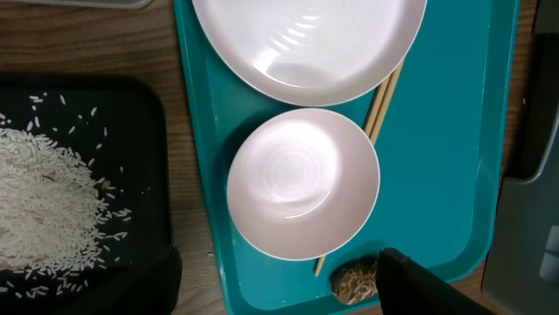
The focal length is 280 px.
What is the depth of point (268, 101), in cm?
23.7
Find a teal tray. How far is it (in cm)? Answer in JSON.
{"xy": [439, 143], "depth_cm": 28.9}
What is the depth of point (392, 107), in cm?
26.6
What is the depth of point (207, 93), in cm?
22.2
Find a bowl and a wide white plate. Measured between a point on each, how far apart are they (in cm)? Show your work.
Bowl: at (303, 180), depth ≈ 25.3 cm
Wide white plate: at (313, 51), depth ≈ 23.3 cm
Offset in the image plane ≈ 10.8 cm
Depth offset = 25.3 − 23.3 = 2.0 cm
Total distance = √(offset in the image plane² + depth offset²) = √(10.8² + 2.0²) = 11.0 cm
